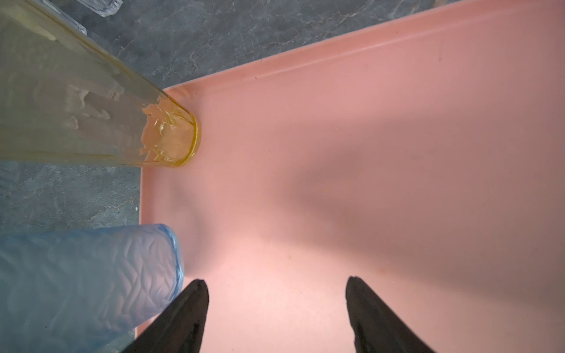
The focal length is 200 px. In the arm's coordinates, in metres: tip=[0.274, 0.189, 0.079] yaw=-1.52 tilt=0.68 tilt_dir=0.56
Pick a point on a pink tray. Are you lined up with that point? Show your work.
Pink tray: pixel (377, 163)
Spot straight below the gripper: (305, 252)
Error right in the image ≈ 0.055 m
Error up in the image ≈ 0.064 m
Image right, in the arm's axes = (cos(yaw), sin(yaw)) = (cos(-1.52), sin(-1.52)) = (0.051, -0.999)
Image up, in the arm's axes = (-sin(yaw), cos(yaw)) = (0.999, 0.051)
Move = error right × image right + error up × image up = 0.055 × (0.051, -0.999) + 0.064 × (0.999, 0.051) = (0.067, -0.052) m
Goal = tip + move = (0.274, 0.189) + (0.067, -0.052) = (0.341, 0.137) m
Length of the move = √(0.067² + (-0.052)²) = 0.085 m
Lined up (within 0.02 m)? 0.085 ≥ 0.02, so no
